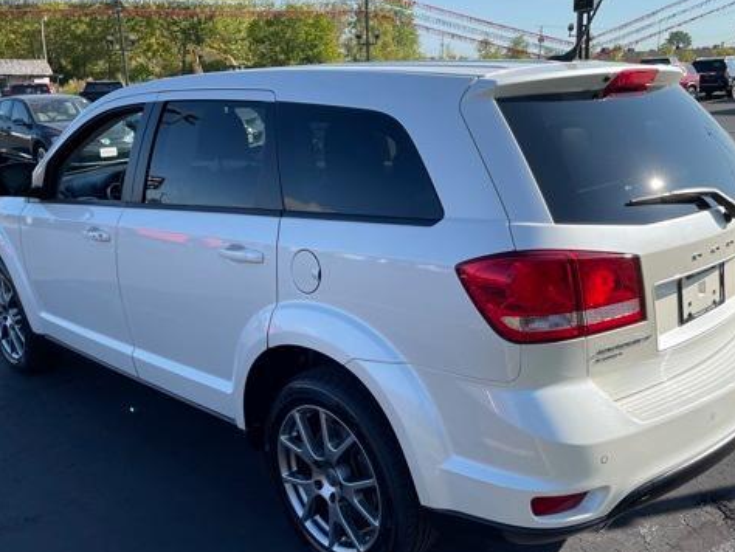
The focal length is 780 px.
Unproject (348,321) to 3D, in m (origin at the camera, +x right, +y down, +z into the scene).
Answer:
(-0.06, 0.15, 2.64)

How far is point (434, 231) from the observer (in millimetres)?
2414

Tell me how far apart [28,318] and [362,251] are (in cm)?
306

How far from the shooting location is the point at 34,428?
4.36 m

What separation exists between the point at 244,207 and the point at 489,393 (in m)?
1.36

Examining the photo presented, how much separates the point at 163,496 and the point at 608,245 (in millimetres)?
2362

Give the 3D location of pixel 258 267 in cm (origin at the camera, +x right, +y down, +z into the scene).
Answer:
(-41, -3, 298)

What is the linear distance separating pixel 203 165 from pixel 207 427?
1603mm

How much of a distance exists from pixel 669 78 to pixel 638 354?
3.88 feet

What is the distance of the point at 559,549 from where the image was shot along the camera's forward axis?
10.1ft

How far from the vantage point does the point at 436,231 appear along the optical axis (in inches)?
94.9

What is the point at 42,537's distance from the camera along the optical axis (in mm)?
3286

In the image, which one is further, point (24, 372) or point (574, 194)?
point (24, 372)

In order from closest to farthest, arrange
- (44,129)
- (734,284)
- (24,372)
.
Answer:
(734,284), (24,372), (44,129)

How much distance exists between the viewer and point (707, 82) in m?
35.7

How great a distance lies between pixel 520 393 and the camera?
225 cm

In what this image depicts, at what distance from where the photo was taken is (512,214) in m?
2.28

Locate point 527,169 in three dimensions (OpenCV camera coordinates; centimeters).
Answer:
(48, -32, 234)

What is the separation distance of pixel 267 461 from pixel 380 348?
984mm

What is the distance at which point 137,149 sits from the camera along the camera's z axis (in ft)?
12.4

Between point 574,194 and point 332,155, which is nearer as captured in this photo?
point 574,194

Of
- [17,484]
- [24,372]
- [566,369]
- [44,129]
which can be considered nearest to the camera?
[566,369]
